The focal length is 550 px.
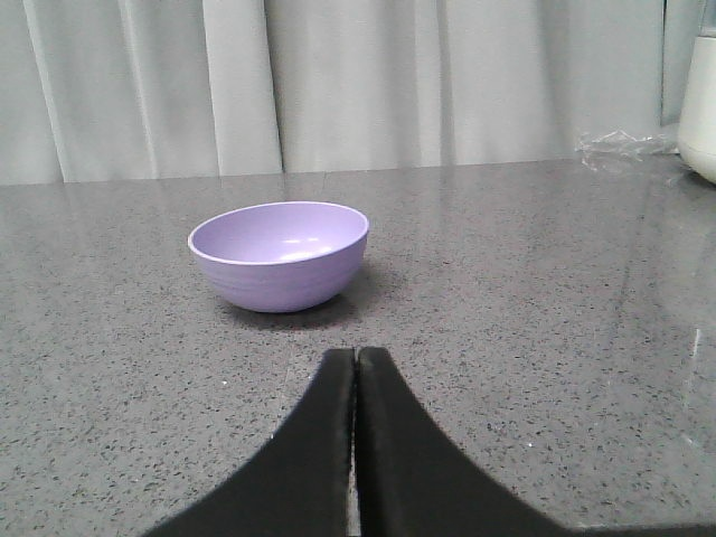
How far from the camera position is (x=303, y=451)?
7.7 cm

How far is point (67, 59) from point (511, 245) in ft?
2.15

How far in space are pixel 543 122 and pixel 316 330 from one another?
0.57m

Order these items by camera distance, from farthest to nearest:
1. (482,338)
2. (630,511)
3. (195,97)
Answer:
(195,97) > (482,338) > (630,511)

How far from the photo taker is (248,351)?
36.5 cm

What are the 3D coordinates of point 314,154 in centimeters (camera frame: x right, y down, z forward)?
(-6.4, -14.2, 83.2)

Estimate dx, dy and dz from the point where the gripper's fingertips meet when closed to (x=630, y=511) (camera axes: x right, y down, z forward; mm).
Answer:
(115, 81, 115)

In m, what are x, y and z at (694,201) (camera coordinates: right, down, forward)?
(0.360, -0.051, 0.600)

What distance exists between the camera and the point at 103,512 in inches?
9.73

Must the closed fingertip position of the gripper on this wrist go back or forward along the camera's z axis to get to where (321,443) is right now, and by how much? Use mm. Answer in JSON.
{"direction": "back", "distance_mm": 41}

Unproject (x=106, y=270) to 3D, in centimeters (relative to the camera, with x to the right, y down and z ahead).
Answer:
(-22.8, 1.9, 50.7)

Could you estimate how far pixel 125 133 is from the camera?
82.2 centimetres

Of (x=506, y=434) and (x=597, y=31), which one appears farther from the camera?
(x=597, y=31)

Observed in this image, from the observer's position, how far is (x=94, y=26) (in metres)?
0.77

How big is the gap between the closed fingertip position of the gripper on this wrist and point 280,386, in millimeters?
219

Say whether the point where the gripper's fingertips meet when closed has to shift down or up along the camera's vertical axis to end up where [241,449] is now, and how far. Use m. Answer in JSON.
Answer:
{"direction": "down", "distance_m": 0.071}

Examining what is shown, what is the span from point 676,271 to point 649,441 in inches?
8.68

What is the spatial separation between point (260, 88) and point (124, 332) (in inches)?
18.85

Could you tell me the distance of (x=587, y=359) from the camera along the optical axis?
33.9 centimetres

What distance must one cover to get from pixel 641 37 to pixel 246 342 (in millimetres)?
702

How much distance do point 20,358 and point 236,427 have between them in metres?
0.18

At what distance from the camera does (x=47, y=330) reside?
0.41m

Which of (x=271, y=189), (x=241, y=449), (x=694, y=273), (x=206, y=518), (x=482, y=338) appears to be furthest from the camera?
(x=271, y=189)

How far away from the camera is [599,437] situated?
27.7cm

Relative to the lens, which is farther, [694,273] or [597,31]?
[597,31]

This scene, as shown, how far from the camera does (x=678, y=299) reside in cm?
40.4

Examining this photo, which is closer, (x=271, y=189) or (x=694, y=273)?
(x=694, y=273)
